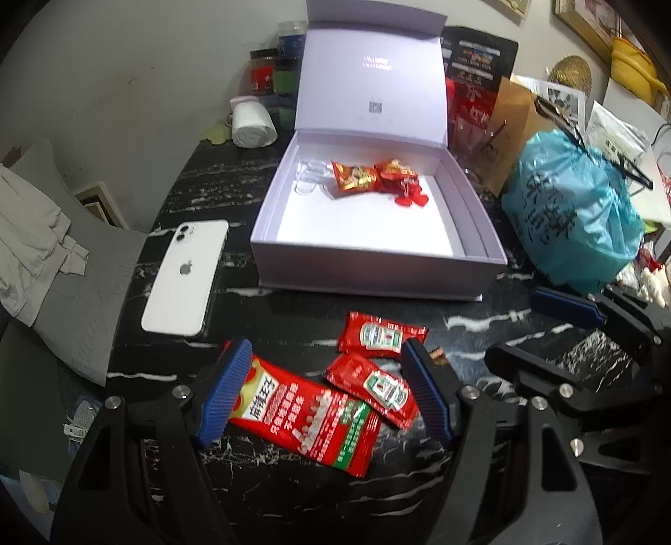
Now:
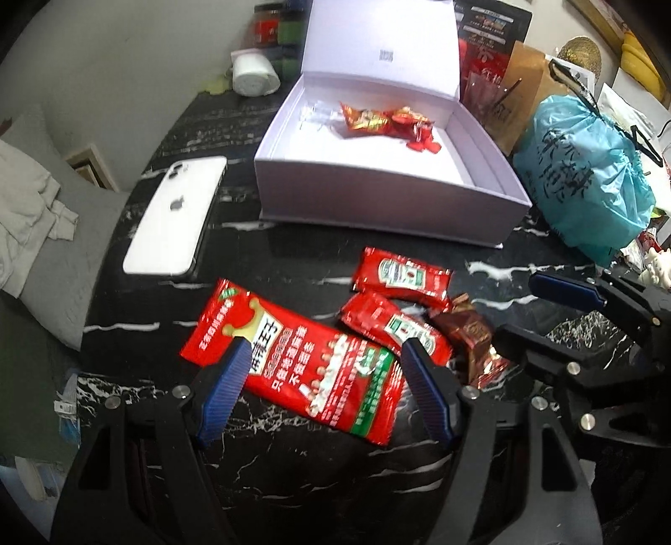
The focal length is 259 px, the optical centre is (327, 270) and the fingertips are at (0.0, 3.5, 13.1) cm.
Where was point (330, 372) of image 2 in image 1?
[316, 420]
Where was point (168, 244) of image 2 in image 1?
[180, 307]
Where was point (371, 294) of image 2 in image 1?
[353, 355]
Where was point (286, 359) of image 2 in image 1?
[282, 409]
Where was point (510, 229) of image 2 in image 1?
[492, 279]
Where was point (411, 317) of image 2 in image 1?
[388, 373]
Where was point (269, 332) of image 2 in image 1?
[267, 388]
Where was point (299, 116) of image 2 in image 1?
[294, 175]
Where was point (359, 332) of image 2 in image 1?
[341, 388]
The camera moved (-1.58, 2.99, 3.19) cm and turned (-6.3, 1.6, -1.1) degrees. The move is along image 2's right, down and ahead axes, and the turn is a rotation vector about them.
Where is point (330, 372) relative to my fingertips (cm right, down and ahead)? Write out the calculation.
In image 1: (316, 420)
Lens distortion: significant, but it mostly cancels in the depth
With the camera's turn undone = (316, 420) rotated by (6.3, -1.6, 1.1) degrees = (307, 384)
Disparity in x = 307 - 330 = -23 px
Pixels from centre = 307 - 327 = -20 px
Depth = (focal length × move right - pixels from centre × move ahead) / disparity = (259 × (-1.58) - (-20) × 3.19) / (-23) = (-409.22 - (-63.8)) / (-23) = -345.42 / (-23) = 15.0 cm
Right of the camera ≈ 0.1 cm
Down from the camera ≈ 6.2 cm
From the fingertips = (right, down, depth) - fingertips = (0.1, 6.2, 15.0) - (0.0, 3.5, 13.1) = (0.1, 2.7, 1.9) cm
If I closed now, would that point be between the fingertips? no
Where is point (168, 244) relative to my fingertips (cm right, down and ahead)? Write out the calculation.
In image 1: (180, 307)
Lens distortion: too large to triangulate
Depth ≈ 18.3 cm
Right of the camera ≈ -13.1 cm
Down from the camera ≈ -2.1 cm
From the fingertips = (right, down, depth) - fingertips = (-13.1, -2.1, 18.3) - (0.0, 3.5, 13.1) = (-13.1, -5.6, 5.2) cm
If I closed now, would that point be between the fingertips? no
